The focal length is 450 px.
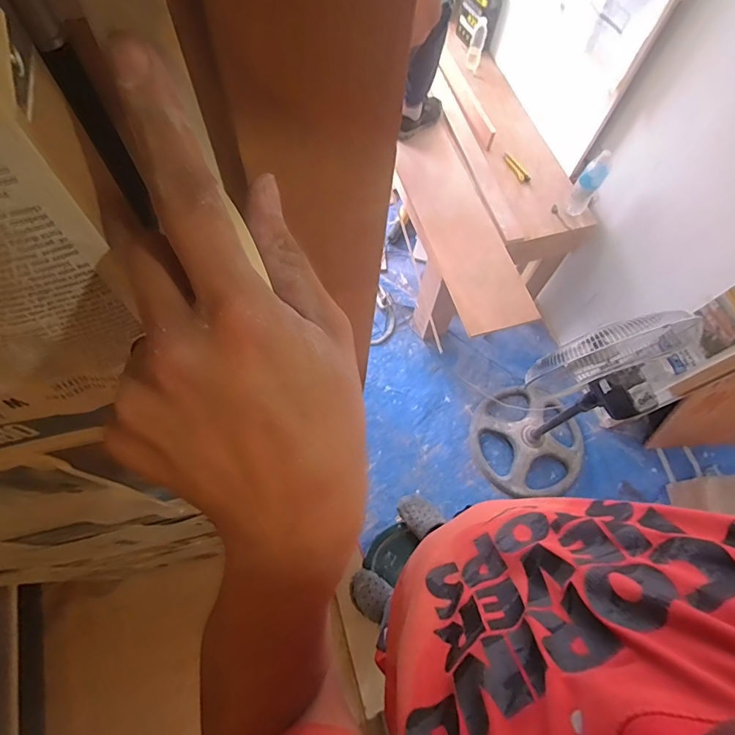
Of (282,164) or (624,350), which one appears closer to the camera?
(282,164)

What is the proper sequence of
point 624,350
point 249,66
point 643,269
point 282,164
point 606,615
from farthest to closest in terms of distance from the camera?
point 643,269, point 624,350, point 606,615, point 282,164, point 249,66

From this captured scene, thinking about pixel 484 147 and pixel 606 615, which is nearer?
pixel 606 615

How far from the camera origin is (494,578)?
14.24 inches

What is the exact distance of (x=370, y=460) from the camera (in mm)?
1799

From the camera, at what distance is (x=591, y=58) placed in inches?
56.86

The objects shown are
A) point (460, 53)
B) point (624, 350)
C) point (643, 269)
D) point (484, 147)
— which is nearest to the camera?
point (624, 350)

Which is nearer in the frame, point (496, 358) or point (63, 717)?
point (63, 717)

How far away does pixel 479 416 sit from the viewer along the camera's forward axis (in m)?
1.951

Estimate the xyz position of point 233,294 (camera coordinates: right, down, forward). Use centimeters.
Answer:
(-4.2, -2.3, 14.0)

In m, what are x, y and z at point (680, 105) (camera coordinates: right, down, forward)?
(0.795, -0.667, 1.140)

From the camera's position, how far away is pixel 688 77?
42.83 inches

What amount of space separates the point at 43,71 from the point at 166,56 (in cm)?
4.6

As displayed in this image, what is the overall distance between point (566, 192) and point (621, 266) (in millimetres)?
336

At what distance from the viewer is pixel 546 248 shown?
71.09 inches

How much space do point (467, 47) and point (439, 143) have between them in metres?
0.575

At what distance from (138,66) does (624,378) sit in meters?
1.329

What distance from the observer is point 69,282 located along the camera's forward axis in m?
0.180

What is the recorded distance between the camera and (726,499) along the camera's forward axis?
5.660ft

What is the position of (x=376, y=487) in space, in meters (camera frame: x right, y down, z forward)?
(0.036, 0.475, 1.780)

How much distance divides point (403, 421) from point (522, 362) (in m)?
0.608

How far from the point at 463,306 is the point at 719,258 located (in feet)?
2.341

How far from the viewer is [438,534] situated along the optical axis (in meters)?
0.492
